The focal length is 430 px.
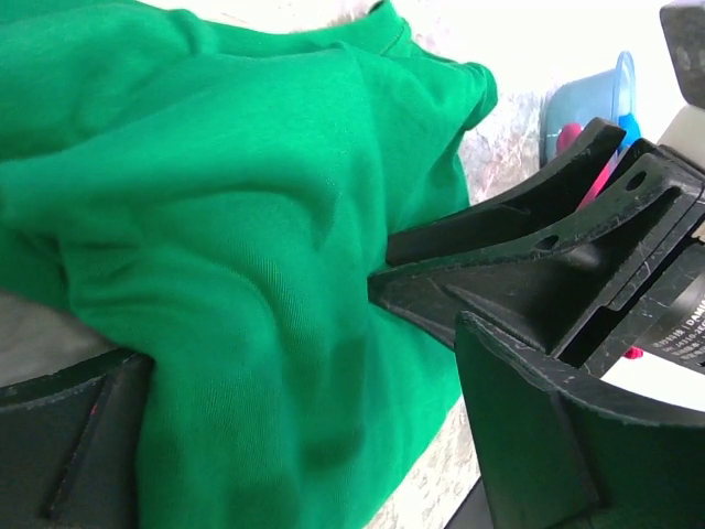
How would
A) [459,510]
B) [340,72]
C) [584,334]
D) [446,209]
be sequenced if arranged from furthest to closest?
[459,510] → [446,209] → [584,334] → [340,72]

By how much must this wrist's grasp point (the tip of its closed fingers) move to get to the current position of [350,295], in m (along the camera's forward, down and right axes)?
(0.010, -0.007, 0.006)

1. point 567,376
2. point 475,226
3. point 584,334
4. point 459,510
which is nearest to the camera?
point 567,376

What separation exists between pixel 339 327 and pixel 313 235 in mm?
36

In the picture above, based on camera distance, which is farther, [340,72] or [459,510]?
[459,510]

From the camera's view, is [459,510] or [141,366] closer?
[141,366]

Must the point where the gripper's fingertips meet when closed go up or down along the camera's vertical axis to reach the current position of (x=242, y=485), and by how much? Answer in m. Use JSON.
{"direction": "down", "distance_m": 0.042}

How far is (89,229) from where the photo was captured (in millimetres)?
101

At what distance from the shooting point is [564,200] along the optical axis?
0.20 m

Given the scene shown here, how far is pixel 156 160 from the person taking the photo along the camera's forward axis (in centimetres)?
10.2

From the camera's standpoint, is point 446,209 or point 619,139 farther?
point 446,209

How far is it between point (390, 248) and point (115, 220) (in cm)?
12.9

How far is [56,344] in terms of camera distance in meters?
0.11

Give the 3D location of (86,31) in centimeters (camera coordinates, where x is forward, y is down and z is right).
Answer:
(11.1, -6.1, -6.9)

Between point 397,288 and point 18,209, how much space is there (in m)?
0.13

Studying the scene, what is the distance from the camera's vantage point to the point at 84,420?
7.7cm

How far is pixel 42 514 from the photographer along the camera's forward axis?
71 millimetres

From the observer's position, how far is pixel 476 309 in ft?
0.57

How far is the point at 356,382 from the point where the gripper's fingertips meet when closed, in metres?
0.03

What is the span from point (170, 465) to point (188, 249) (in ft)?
0.18

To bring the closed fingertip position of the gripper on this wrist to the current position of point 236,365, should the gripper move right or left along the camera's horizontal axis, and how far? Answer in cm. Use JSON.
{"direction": "left", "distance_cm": 2.5}

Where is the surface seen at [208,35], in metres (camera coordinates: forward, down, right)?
(0.136, -0.074, -0.045)

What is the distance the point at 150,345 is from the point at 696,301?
183mm

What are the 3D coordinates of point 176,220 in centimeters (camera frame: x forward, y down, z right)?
(10.9, -1.2, -4.4)

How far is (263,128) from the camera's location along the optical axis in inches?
4.64

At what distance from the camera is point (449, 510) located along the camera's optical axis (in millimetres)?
329
